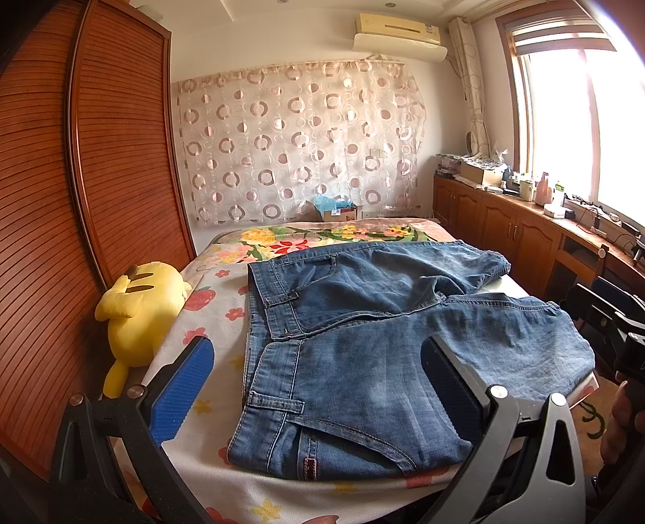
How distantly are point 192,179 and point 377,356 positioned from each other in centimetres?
228.5

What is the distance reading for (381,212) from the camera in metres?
2.194

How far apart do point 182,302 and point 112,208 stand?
0.449 meters

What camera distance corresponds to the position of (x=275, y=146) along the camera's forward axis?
6.278 ft

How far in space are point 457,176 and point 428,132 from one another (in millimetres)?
527

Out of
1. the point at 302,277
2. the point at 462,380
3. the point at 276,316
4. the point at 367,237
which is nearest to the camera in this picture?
the point at 462,380

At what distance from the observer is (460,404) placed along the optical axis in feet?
0.215

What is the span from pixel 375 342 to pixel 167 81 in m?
1.518

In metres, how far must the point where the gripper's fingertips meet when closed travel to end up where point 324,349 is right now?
0.154

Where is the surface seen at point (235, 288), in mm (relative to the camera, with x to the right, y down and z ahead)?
(-156, 35, 462)

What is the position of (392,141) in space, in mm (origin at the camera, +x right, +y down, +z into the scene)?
(670, -1137, 1912)

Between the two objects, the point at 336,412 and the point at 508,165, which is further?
the point at 508,165

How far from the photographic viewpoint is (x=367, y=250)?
52.8cm

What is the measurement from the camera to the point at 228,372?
0.287 meters

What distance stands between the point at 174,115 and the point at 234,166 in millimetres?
824

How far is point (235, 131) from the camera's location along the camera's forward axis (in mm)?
1815

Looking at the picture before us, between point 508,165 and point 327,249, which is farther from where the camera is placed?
point 508,165

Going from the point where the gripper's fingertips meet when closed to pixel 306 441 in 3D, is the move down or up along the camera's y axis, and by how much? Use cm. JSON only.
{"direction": "down", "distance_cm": 12.2}

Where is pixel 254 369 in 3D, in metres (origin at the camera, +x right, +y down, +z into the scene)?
(-0.067, 0.107, 0.250)

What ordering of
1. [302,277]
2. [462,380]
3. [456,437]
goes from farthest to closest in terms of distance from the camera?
[302,277] > [456,437] > [462,380]

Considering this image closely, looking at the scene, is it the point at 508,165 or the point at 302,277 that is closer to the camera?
the point at 302,277

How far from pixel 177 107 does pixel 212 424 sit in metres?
2.466

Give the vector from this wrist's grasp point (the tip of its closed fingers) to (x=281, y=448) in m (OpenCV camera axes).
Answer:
(-0.031, 0.125, 0.050)

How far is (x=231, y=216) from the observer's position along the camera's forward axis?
2157 millimetres

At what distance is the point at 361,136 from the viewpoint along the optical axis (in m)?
1.909

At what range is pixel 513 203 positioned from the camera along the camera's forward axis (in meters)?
1.157

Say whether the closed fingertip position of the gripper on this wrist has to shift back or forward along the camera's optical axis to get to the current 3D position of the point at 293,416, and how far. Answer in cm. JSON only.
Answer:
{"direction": "forward", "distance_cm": 8.0}
